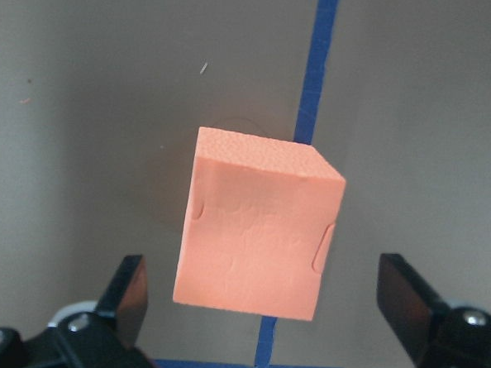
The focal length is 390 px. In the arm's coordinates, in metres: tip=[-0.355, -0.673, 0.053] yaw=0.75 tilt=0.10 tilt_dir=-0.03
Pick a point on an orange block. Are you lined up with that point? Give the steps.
Orange block: pixel (265, 195)
Spot straight below the gripper: (261, 263)
Error right in the picture: about 0.001 m
Error up in the picture: about 0.032 m
Picture right, in the arm's axes = (cos(yaw), sin(yaw)) = (cos(0.75), sin(0.75)) = (0.732, 0.682)
Picture up, in the arm's axes = (-sin(yaw), cos(yaw)) = (-0.682, 0.732)
Move = error right * picture right + error up * picture up = 0.001 * (0.732, 0.682) + 0.032 * (-0.682, 0.732) = (-0.021, 0.024) m
Target = tip + move = (-0.355, -0.673) + (-0.021, 0.024) = (-0.376, -0.649) m
Distance to move = sqrt((-0.021)^2 + 0.024^2) = 0.032 m
Lined up (within 0.02 m)? 0.032 >= 0.02, so no
